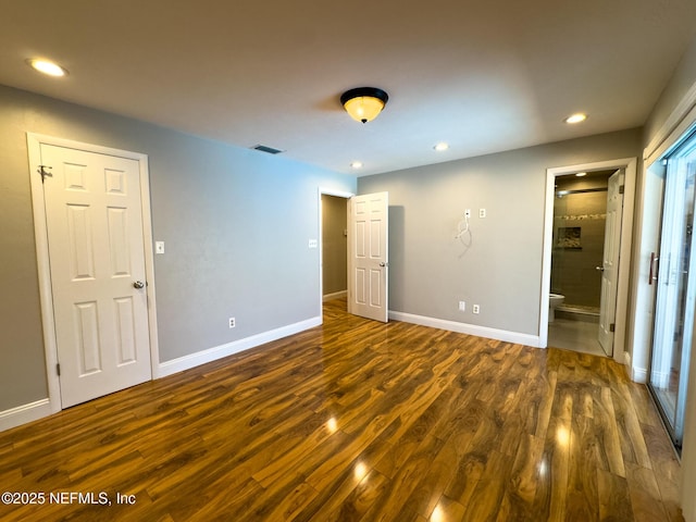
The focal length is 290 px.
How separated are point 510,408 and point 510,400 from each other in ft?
0.40

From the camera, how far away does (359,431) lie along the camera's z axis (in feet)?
6.58

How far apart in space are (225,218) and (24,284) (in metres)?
1.64

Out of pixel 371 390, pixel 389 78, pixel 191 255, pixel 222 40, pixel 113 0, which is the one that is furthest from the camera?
pixel 191 255

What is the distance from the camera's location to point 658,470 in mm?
1648

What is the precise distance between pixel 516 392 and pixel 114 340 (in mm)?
3483

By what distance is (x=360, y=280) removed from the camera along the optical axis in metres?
4.95

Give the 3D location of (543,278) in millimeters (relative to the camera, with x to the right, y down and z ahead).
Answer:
(2270, 209, 3416)

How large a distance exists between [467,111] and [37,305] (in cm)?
366

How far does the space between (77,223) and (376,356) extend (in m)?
2.96

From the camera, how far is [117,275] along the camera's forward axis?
8.34ft

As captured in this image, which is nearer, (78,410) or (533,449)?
(533,449)

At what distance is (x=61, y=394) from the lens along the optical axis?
2285 mm

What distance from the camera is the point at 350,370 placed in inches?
115

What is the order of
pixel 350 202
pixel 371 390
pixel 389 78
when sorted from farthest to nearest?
pixel 350 202 → pixel 371 390 → pixel 389 78

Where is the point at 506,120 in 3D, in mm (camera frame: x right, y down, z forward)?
(1439, -1281, 2672)

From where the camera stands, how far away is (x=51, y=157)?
2189 mm

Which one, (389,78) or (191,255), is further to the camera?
(191,255)

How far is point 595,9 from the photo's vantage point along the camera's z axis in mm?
1370

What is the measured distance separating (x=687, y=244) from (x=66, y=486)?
13.7 ft

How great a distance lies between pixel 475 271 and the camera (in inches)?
155

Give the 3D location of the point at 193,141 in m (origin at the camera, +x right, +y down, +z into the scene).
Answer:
(-1.56, -1.20, 2.96)
